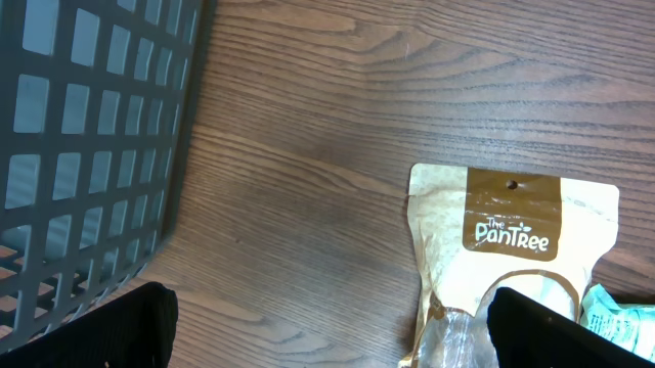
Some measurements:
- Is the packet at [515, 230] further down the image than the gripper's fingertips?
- No.
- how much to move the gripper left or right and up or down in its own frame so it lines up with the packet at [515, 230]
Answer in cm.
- Right: 13.9cm / down: 6.7cm.
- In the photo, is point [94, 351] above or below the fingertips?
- Below.
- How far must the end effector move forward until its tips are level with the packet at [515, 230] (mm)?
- 136mm.
